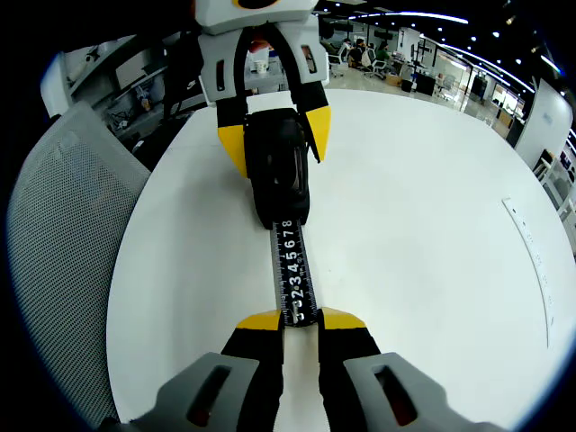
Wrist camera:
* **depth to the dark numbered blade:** 11 centimetres
